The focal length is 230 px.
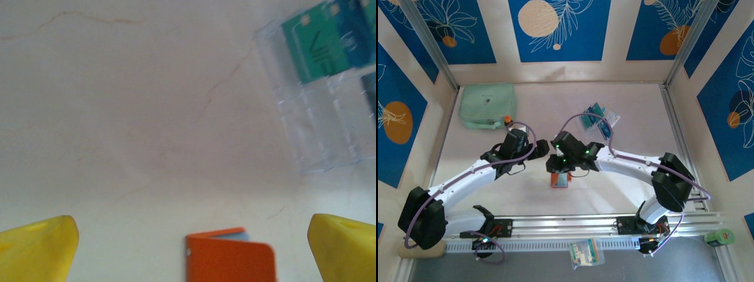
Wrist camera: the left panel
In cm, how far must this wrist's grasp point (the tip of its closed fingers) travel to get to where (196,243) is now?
12.8

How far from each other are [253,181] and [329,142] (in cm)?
12.7

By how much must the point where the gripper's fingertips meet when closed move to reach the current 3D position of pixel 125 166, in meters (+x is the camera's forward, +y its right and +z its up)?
(0.106, -0.056, 0.012)

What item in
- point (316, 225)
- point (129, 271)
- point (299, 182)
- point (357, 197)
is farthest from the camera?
point (357, 197)

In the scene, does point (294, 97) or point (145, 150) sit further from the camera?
point (294, 97)

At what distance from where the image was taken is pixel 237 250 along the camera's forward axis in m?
0.22

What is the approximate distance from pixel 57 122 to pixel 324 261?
0.19m

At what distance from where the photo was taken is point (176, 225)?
21.2cm

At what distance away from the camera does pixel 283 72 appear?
1.039 ft

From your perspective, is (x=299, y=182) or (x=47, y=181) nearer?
(x=47, y=181)

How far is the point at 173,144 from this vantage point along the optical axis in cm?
22.5

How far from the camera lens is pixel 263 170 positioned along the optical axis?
0.27 metres

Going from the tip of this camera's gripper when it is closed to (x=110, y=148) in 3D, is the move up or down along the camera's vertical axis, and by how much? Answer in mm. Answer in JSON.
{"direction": "up", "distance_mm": 28}

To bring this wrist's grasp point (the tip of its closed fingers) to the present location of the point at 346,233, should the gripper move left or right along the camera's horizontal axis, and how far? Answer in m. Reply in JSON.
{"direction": "right", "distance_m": 0.049}

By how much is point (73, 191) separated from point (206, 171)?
0.12m

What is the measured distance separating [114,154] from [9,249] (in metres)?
0.13

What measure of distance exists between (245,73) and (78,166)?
0.22 meters

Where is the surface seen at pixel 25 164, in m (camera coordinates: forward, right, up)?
(0.167, -0.119, -0.017)

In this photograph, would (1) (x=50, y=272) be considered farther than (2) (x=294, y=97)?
No

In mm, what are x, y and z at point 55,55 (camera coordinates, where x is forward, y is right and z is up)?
(189, -110, 70)

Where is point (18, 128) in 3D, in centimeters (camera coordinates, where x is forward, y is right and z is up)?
(16.9, -12.6, 0.9)

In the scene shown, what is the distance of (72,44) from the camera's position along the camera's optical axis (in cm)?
19.7

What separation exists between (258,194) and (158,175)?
0.12 meters

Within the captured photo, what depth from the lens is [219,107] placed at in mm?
259

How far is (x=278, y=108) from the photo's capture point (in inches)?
11.99

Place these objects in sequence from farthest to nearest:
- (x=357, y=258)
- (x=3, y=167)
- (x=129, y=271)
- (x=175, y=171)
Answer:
1. (x=175, y=171)
2. (x=129, y=271)
3. (x=3, y=167)
4. (x=357, y=258)

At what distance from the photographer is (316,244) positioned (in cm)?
9.0
